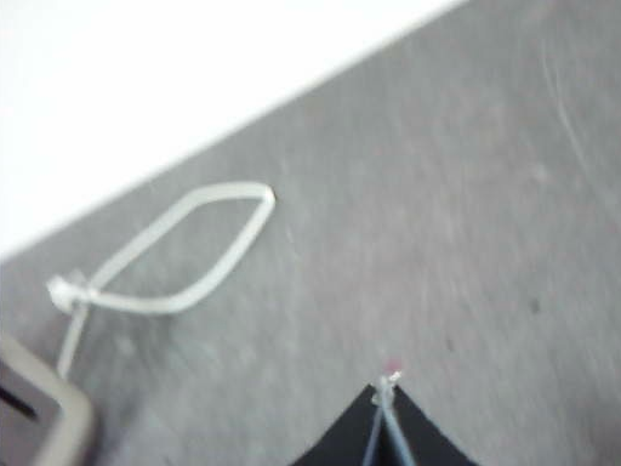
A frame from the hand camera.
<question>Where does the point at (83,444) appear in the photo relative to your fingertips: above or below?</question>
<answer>below</answer>
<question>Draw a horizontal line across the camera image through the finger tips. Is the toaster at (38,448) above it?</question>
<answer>no</answer>
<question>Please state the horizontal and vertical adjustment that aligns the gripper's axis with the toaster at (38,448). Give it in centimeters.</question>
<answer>left by 21.6 cm, then down by 13.9 cm</answer>
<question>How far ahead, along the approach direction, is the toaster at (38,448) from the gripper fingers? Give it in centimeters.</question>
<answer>16.3 cm</answer>
